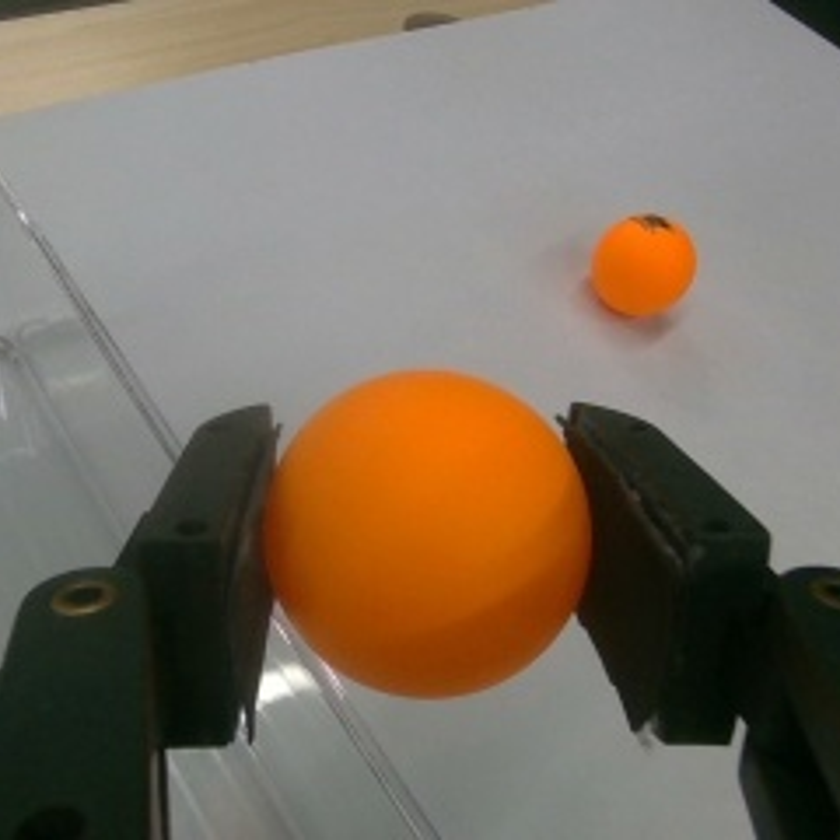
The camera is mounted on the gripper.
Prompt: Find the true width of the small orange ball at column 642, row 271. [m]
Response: 0.038

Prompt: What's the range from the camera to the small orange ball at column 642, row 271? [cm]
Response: 29.2

